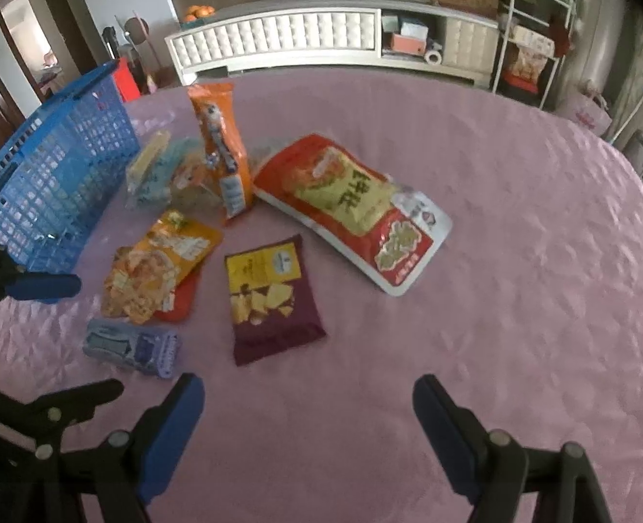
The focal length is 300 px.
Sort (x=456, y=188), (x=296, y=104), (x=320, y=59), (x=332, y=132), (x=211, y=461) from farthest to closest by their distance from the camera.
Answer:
(x=320, y=59)
(x=296, y=104)
(x=332, y=132)
(x=456, y=188)
(x=211, y=461)

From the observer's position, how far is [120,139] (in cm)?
24.4

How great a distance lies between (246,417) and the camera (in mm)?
138

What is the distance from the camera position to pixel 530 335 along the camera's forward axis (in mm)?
149

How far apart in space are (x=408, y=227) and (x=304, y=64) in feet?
5.02

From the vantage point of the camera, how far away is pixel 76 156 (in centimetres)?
18.6

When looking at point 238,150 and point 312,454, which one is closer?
point 312,454

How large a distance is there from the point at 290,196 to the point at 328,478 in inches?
6.75

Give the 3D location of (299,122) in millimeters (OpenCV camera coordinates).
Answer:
(-20, -141, 277)

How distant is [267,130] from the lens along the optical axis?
0.27m

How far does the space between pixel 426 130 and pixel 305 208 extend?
165mm

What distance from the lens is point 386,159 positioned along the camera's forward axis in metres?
0.24

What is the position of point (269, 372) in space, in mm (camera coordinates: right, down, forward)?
(-28, 60, 151)

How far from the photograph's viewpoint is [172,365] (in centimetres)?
15.2

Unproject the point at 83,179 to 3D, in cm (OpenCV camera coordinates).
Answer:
(-21.8, -8.5, 20.3)

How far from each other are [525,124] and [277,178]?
1.034ft

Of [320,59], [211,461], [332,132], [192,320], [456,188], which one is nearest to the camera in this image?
[211,461]

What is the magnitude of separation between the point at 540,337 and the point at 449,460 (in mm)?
130

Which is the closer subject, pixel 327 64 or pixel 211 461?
pixel 211 461

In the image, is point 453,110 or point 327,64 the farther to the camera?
point 327,64

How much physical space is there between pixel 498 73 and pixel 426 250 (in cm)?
153.3

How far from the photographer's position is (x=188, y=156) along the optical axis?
21.2cm

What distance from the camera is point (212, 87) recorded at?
16.7 cm
